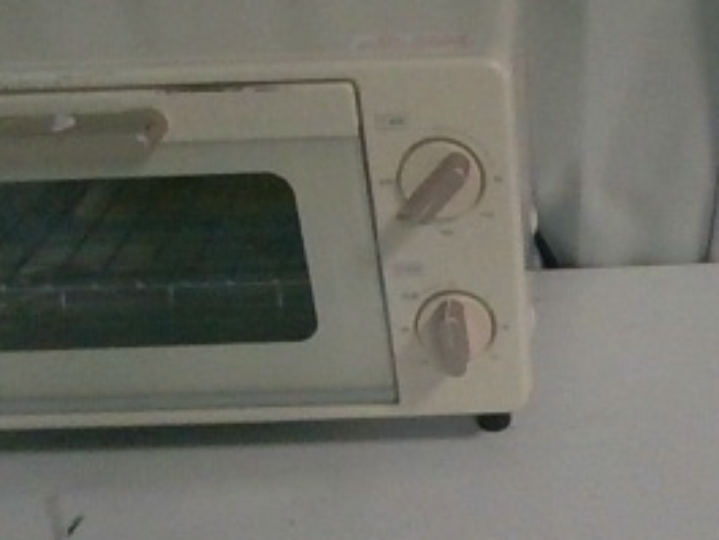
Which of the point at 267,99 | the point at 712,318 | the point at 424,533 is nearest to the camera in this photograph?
the point at 267,99

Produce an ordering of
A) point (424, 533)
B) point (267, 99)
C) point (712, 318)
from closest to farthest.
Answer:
point (267, 99)
point (424, 533)
point (712, 318)

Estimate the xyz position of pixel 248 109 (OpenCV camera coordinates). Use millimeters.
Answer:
(-41, -62, 439)

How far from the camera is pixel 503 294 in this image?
46.5 centimetres

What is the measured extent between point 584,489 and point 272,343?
16.1 cm

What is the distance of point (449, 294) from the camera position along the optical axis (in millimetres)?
467

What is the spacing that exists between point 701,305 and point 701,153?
0.10 meters

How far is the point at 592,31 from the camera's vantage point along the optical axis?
0.56 m

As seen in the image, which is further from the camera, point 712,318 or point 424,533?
point 712,318

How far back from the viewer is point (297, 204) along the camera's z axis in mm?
463

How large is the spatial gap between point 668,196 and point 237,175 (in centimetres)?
26.4

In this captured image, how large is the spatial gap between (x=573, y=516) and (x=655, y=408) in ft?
0.32

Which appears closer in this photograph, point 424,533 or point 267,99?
point 267,99

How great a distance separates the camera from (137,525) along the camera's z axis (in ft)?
1.70

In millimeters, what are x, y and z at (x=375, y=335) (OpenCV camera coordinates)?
(8, 29, 488)

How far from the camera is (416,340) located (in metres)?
0.48

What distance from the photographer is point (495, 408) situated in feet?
1.62

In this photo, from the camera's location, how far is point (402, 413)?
0.51 meters

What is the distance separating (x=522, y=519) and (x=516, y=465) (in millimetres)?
39

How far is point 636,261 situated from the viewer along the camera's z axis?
25.06 inches

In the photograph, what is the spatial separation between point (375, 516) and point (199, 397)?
0.324 feet

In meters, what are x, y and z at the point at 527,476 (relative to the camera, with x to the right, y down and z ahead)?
(0.081, 0.100, 0.514)
